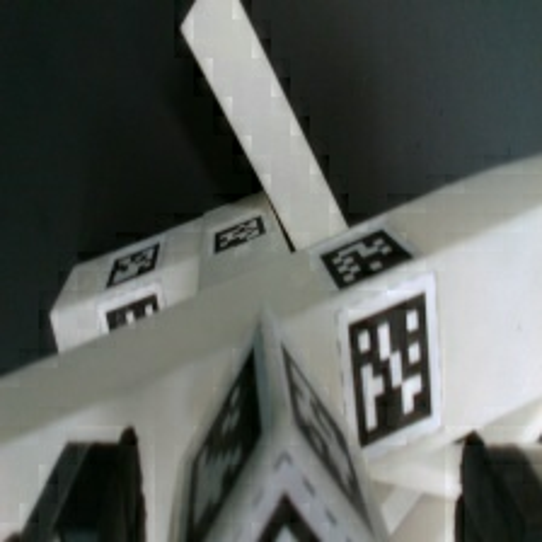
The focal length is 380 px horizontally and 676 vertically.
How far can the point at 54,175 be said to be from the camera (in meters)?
0.172

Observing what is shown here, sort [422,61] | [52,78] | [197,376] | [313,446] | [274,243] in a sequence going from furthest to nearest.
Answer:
[422,61] > [52,78] > [274,243] > [197,376] > [313,446]

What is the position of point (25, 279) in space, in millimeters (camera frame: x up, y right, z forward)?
(-3, -115, 177)

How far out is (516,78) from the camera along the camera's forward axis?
19.6cm

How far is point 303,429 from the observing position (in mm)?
65

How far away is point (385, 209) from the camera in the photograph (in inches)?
7.74

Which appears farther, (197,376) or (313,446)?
(197,376)

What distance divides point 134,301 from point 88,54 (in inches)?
2.63

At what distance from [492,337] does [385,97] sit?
4.12 inches

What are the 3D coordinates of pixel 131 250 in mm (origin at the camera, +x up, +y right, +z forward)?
(4, -65, 175)

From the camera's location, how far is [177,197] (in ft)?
0.594

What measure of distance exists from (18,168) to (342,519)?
17.2 cm

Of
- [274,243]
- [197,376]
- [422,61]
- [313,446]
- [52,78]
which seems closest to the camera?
[313,446]

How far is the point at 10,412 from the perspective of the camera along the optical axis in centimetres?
9.6

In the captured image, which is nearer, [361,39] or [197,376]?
[197,376]

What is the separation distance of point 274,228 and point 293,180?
0.058ft

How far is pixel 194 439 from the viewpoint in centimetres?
8.6

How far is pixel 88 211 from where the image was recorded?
17.7cm

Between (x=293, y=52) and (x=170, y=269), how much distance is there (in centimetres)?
8.1

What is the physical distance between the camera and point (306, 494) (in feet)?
0.195

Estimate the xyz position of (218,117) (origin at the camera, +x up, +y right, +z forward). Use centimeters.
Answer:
(3.9, -2.6, 17.8)

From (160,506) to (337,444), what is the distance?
1.79 inches

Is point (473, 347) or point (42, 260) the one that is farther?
point (42, 260)
